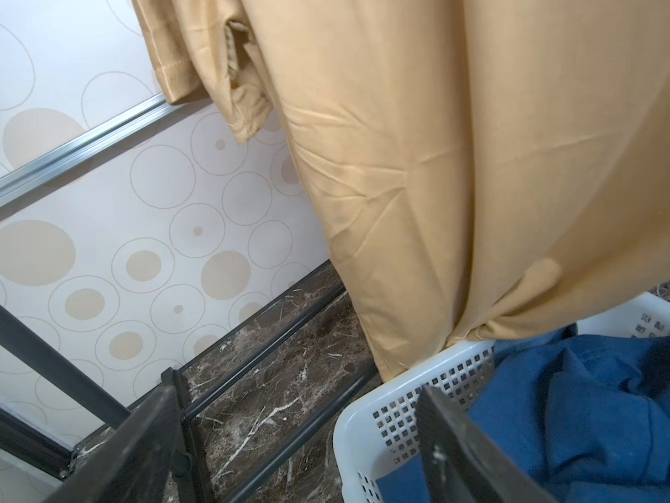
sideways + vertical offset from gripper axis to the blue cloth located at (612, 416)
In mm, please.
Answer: Right 213 mm, down 111 mm
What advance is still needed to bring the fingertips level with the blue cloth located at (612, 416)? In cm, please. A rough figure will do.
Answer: 7 cm
